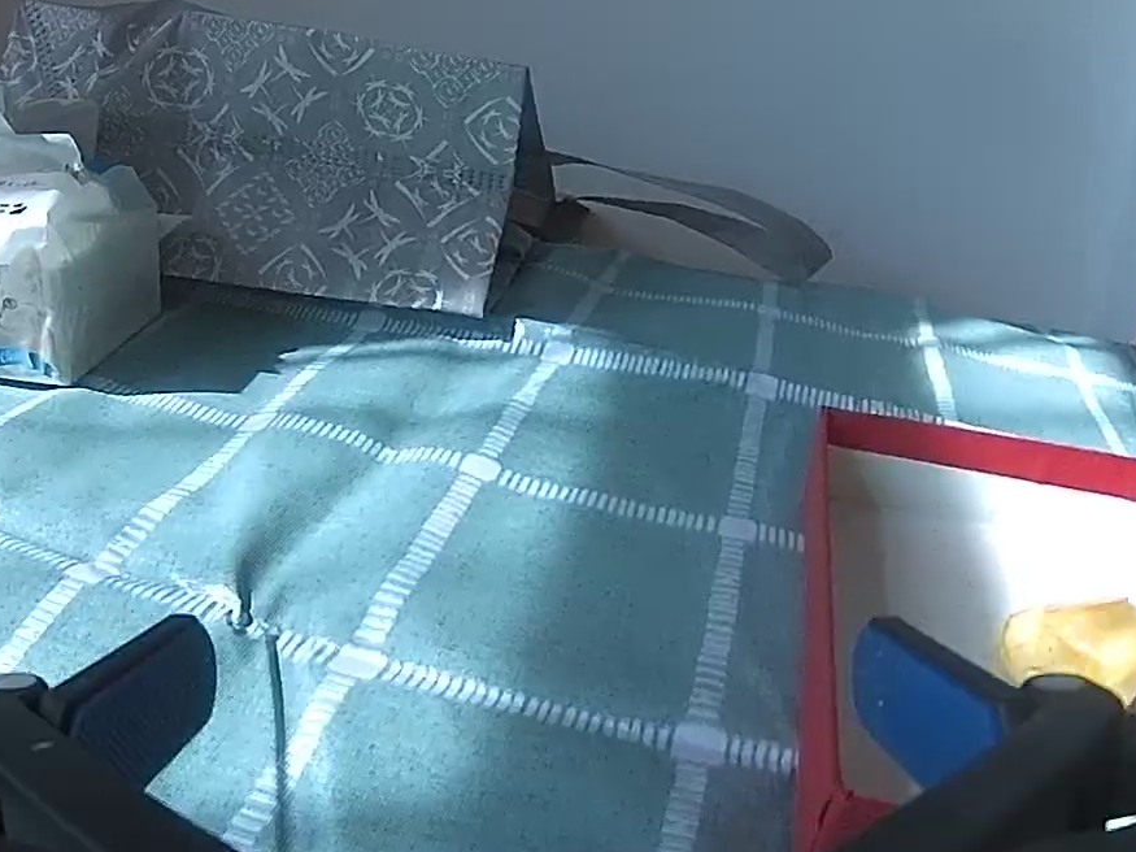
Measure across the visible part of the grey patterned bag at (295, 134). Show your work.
Real span ≈ 12.2 cm
Opposite edges: (267, 288), (315, 30)
Span in the image = √((315 - 267)² + (288 - 30)²) = 262 px
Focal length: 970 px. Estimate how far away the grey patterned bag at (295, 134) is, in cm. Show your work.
Distance = focal length × real span / span in the image = 970 × 12.2 / 262 = 45.2 cm
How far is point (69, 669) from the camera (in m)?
0.23
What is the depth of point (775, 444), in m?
0.37
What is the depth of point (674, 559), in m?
0.30
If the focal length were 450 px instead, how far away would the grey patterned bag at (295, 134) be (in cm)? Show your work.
Distance = focal length × real span / span in the image = 450 × 12.2 / 262 = 21.0 cm
